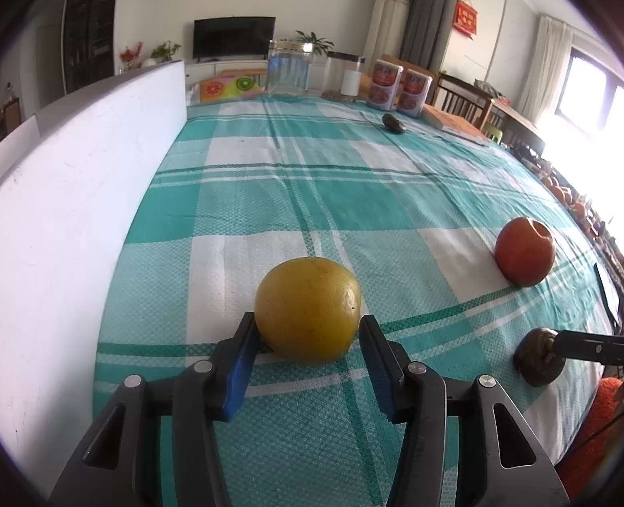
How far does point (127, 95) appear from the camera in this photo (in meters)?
0.115

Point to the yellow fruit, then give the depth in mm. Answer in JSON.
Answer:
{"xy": [308, 310], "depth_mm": 88}

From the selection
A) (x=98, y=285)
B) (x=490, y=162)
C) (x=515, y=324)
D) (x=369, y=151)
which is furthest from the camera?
(x=490, y=162)

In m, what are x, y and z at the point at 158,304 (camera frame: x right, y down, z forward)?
(-0.088, 0.029, 0.120)

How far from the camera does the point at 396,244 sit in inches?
7.25

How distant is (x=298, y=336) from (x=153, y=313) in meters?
0.088

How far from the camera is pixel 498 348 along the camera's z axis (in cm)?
13.0

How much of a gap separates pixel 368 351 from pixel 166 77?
306 millimetres

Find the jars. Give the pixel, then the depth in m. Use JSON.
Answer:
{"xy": [289, 67], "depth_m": 0.386}

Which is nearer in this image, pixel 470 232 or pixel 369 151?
pixel 470 232

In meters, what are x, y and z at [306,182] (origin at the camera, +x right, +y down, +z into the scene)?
(-0.005, -0.066, 0.220)

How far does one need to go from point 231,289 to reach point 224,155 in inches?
6.50

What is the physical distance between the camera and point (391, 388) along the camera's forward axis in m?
0.070

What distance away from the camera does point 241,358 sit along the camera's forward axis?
0.273 feet

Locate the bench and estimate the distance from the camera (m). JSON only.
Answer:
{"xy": [351, 184], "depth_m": 0.231}

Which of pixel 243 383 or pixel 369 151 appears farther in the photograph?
pixel 369 151

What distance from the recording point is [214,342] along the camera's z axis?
0.113m

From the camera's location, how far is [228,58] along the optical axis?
1.943 meters

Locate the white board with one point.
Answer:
(83, 200)

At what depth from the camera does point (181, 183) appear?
19.6 cm

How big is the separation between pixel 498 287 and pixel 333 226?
156 mm
